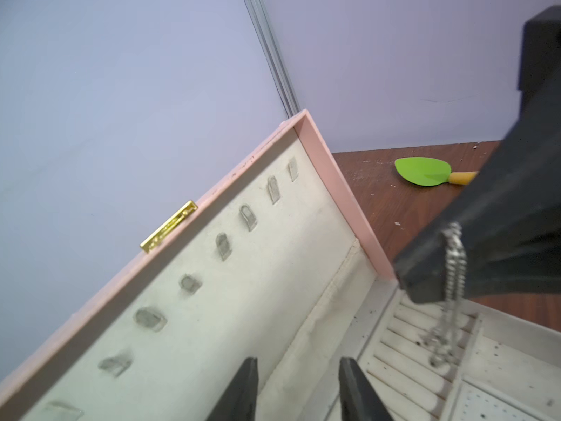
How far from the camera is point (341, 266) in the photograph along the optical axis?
0.254 meters

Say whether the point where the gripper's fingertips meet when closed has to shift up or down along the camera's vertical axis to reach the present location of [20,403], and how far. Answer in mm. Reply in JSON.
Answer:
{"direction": "down", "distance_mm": 27}

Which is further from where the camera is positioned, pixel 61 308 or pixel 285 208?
pixel 61 308

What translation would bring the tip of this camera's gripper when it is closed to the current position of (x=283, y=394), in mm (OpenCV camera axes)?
(-3, 95, 107)

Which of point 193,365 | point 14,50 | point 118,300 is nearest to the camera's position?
point 118,300

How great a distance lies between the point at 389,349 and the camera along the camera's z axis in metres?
0.236

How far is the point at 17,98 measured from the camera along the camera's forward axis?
365 mm

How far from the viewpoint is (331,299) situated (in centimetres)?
24.2

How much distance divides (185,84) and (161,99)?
0.195 ft

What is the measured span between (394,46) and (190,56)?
416mm

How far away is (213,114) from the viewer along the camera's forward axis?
56.2 centimetres

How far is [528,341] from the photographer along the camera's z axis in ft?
0.606

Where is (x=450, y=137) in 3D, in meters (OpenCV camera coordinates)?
(0.379, -0.152, 0.511)

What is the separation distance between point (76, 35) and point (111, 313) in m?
0.455

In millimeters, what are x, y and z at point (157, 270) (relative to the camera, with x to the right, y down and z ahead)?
(-75, 35, 147)

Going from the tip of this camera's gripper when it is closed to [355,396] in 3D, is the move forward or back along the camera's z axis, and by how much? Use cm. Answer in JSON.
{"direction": "back", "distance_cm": 2.4}

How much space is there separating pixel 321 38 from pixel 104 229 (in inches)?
23.13

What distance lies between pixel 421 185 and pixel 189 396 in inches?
17.14

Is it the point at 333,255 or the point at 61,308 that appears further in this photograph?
the point at 61,308

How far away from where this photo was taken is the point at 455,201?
70 mm

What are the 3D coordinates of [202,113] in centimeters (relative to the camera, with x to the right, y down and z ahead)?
(-16.9, -19.7, 54.4)

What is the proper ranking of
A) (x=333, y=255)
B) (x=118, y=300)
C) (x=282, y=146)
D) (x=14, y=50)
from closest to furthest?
(x=118, y=300) < (x=282, y=146) < (x=333, y=255) < (x=14, y=50)

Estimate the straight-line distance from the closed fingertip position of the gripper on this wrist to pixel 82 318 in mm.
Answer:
106

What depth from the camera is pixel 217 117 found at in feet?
1.869

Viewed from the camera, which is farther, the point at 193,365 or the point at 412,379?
the point at 412,379

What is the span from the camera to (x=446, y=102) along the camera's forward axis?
1.583 ft

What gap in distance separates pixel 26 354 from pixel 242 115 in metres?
0.589
